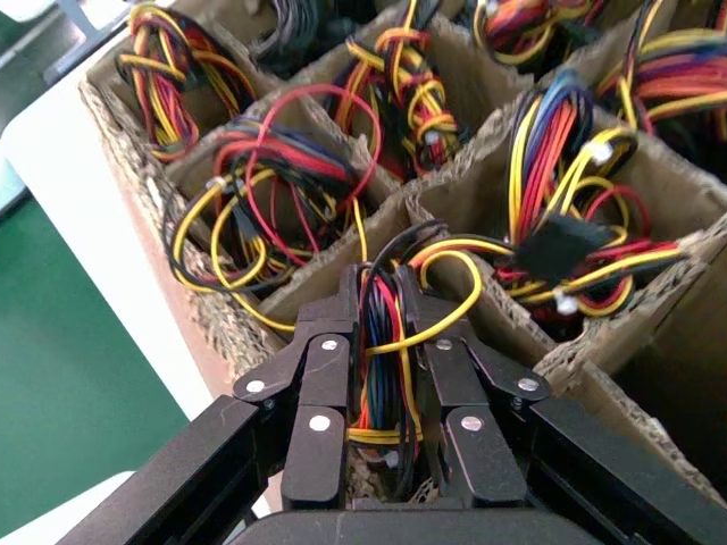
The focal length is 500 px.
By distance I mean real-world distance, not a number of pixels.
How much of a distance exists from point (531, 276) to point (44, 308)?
64.02 inches

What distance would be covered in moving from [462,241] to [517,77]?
0.090 m

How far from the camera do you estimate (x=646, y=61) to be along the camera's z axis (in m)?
0.203

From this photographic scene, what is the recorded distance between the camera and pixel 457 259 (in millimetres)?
185

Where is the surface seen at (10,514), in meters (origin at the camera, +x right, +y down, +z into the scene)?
(-0.890, 0.612, 1.195)

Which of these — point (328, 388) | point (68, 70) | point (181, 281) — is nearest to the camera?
point (328, 388)

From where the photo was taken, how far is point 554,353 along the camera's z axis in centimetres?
16.2

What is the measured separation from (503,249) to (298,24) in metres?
0.159

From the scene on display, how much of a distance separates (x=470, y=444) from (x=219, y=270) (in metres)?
0.136

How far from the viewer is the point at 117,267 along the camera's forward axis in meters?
0.582

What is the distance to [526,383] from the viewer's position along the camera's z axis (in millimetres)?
106

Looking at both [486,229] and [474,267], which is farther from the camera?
[486,229]

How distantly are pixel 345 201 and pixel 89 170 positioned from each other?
0.594 m

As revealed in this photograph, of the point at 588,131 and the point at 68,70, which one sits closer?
the point at 588,131

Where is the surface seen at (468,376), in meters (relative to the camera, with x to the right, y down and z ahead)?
(0.022, 0.022, 0.107)

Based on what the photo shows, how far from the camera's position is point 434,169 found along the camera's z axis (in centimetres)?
21.4

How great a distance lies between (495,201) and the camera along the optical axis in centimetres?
23.4

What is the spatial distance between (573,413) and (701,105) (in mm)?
157

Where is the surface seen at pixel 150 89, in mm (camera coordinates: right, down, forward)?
(-102, -88, 233)

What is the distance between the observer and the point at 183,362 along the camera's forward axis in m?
0.502

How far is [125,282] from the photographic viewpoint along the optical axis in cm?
56.9

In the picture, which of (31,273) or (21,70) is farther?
(21,70)

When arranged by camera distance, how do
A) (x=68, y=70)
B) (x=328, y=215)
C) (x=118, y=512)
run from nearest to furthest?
(x=118, y=512), (x=328, y=215), (x=68, y=70)
